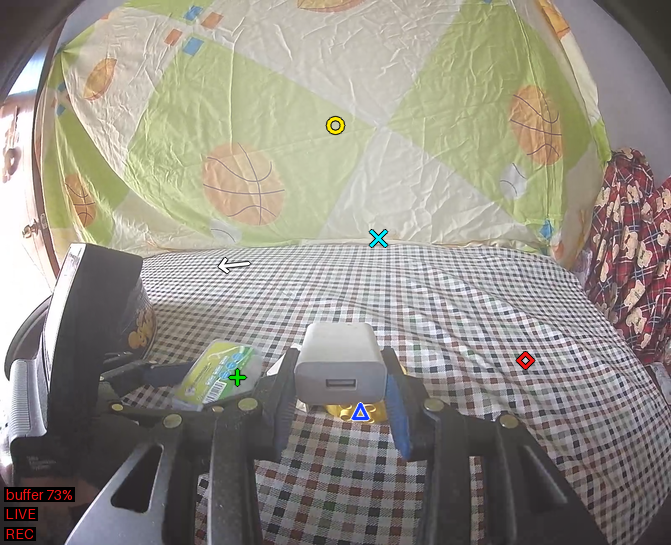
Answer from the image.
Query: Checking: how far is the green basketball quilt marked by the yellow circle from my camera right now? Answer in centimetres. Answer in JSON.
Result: {"result_cm": 34.6}
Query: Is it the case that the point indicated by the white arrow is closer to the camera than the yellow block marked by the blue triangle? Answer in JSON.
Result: {"result": false}
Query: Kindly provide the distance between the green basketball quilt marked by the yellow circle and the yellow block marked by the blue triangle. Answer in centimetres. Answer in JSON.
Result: {"result_cm": 38.7}
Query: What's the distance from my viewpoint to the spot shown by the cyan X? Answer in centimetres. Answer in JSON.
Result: {"result_cm": 45.4}
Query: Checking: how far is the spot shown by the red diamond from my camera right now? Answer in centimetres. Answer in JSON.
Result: {"result_cm": 19.8}
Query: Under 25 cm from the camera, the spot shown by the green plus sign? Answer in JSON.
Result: {"result": true}
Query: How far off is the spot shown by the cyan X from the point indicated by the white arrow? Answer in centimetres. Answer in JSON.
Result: {"result_cm": 28.6}
